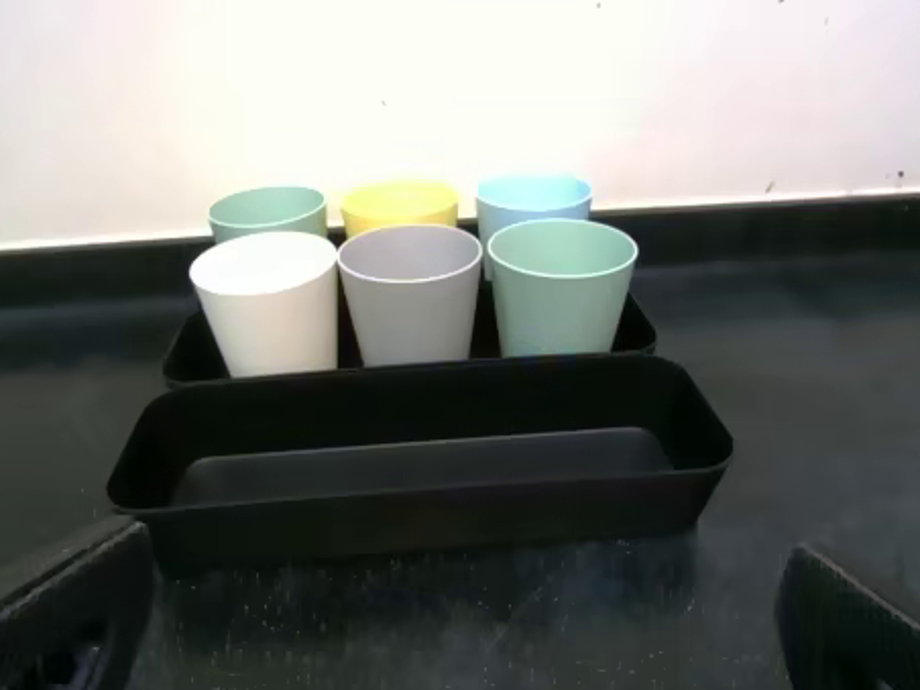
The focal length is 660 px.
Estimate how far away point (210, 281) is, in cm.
36.5
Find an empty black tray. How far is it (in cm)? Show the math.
Location: (404, 534)
Edges: (108, 486), (726, 431)
Apparent size = √((726 − 108)² + (486 − 431)²) = 620 px
Actual size ≈ 27.2 cm
Distance from the camera = focal length × actual size ÷ apparent size = 660 × 27.2 ÷ 620 = 29.0 cm
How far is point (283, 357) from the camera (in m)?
0.35
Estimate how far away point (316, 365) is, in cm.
36.6
